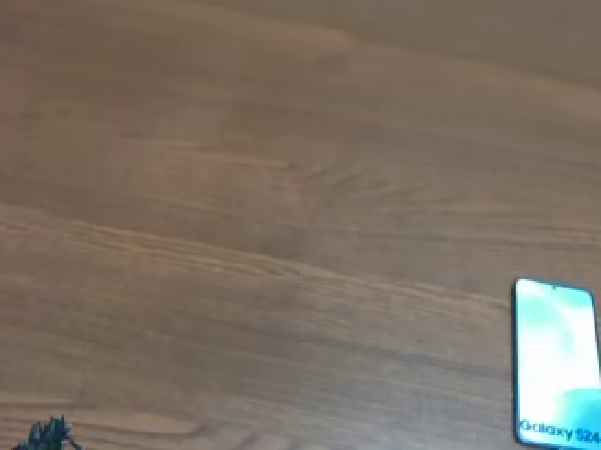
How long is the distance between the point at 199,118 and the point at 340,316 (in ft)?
0.906

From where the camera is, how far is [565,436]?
44.0 centimetres

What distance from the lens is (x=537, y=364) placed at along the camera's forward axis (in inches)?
18.90

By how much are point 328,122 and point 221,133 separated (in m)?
0.116

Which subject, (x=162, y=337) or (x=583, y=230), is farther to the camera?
(x=583, y=230)

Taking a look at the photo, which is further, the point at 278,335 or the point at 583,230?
the point at 583,230

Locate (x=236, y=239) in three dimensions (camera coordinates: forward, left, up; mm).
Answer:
(552, 57, -14)

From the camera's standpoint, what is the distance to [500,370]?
482mm

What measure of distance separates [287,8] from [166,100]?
0.217 m

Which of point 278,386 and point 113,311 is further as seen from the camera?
point 113,311

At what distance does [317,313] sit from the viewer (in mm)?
508

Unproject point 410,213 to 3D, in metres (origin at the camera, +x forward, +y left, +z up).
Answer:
(0.586, -0.110, 0.011)

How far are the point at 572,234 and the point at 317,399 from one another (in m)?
0.319

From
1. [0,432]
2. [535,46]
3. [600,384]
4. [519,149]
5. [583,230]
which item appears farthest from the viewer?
[535,46]

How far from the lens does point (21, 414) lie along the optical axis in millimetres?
441

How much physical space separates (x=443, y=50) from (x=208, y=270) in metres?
0.443

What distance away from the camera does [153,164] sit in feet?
1.985

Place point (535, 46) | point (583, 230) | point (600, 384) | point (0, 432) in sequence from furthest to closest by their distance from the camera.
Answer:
point (535, 46) → point (583, 230) → point (600, 384) → point (0, 432)

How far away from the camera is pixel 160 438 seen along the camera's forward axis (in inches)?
17.12

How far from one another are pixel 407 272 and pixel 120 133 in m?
0.321

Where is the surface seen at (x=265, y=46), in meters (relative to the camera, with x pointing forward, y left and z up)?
(0.740, 0.040, 0.214)

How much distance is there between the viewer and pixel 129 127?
2.082ft

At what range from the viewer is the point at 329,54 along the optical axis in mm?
740
